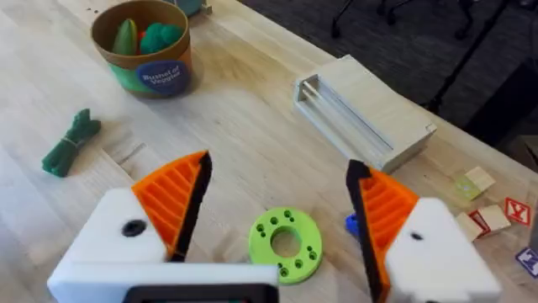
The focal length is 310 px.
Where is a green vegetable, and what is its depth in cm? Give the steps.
Position in the image: (71, 143)
Opposite edges: (50, 173), (90, 119)
Size in pixels = √((90 − 50)² + (173 − 119)²) = 67 px
True size ≈ 8.9 cm
Depth = focal length × true size ÷ size in pixels = 310 × 8.9 ÷ 67 = 41.2 cm
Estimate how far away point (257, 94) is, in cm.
51.7
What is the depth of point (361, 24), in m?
2.121
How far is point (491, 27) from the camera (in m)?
1.132
